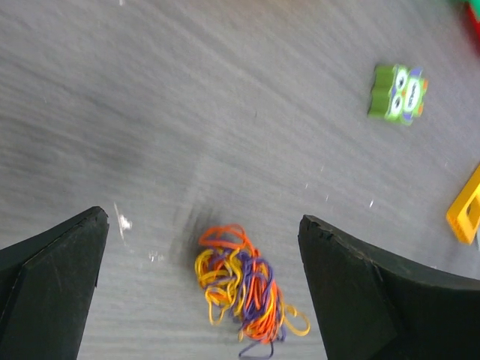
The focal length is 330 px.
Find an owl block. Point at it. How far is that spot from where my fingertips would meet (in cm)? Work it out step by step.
Where the fingertips would meet: pixel (201, 220), depth ≈ 14.9 cm
Owl block: pixel (399, 89), depth ≈ 30.4 cm
Forward = object depth - fingertip depth = 30.4 - 14.9 = 15.5 cm
Right of the fingertips ≈ 18.3 cm
Down from the fingertips ≈ -10.4 cm
Total distance = √(forward² + right² + down²) = √(15.5² + 18.3² + (-10.4)²) = 26.1 cm
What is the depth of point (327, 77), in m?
0.27
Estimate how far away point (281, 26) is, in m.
0.23
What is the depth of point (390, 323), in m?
0.07
